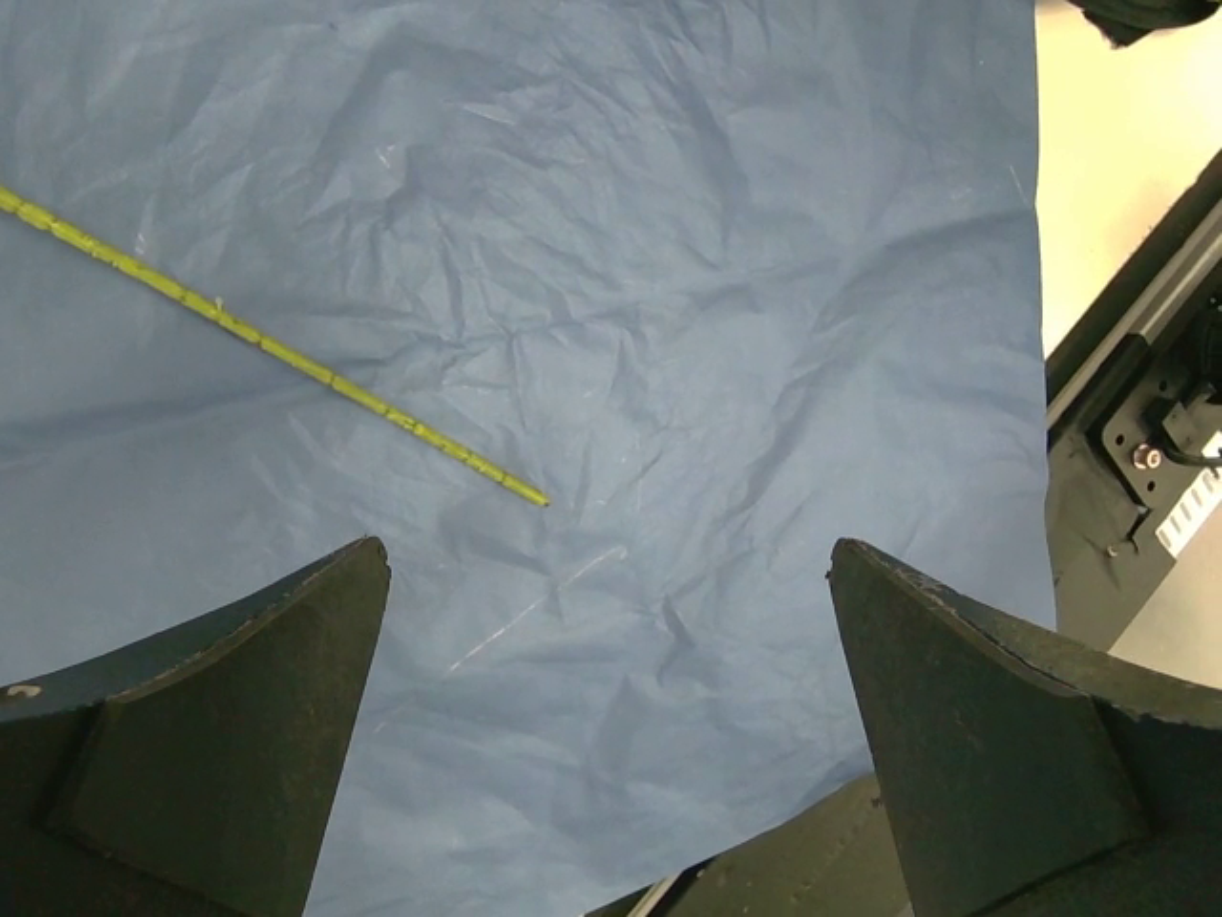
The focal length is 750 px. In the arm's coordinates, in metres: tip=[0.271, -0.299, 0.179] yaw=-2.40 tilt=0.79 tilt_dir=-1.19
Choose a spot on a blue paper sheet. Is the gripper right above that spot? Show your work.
Blue paper sheet: pixel (694, 256)
Going straight down, the gripper lands at: (472, 453)
Gap right in the picture: about 0.095 m
Gap up in the picture: about 0.080 m
Picture right, in the arm's axes = (cos(yaw), sin(yaw)) = (cos(-2.40), sin(-2.40)) = (-0.737, -0.675)
Picture up, in the arm's axes = (-sin(yaw), cos(yaw)) = (0.675, -0.737)
Move = gap right * picture right + gap up * picture up = 0.095 * (-0.737, -0.675) + 0.080 * (0.675, -0.737) = (-0.016, -0.123) m
Target = tip + move = (0.271, -0.299) + (-0.016, -0.123) = (0.255, -0.422) m
Distance to move = sqrt((-0.016)^2 + (-0.123)^2) = 0.124 m
Lined up (within 0.02 m)? 0.124 >= 0.02, so no
